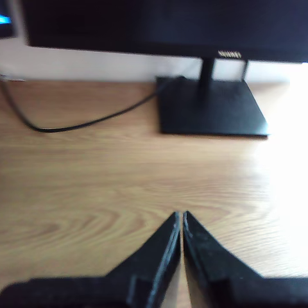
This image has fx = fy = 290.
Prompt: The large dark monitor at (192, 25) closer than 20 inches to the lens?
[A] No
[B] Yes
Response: B

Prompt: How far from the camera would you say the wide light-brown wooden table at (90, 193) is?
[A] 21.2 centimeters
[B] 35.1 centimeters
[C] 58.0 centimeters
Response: B

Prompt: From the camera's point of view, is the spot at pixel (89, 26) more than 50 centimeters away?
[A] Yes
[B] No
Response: B

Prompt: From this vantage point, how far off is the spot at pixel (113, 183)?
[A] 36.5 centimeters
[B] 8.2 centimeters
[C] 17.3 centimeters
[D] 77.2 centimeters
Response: A

